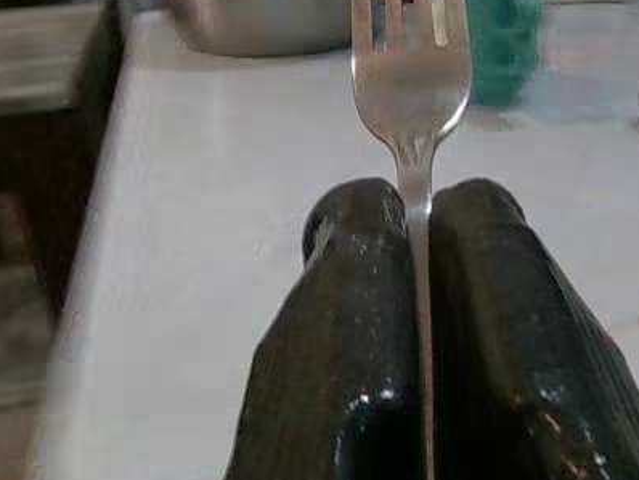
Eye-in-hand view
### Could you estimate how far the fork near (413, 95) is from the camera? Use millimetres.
119

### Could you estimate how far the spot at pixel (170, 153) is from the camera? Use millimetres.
402

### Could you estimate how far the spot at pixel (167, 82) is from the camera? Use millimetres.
533

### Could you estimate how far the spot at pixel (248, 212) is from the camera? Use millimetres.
334

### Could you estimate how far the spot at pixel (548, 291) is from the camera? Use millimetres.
67

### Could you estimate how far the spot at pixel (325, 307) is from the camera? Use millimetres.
67

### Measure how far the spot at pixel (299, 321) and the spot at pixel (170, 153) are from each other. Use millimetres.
353

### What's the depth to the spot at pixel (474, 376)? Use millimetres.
64

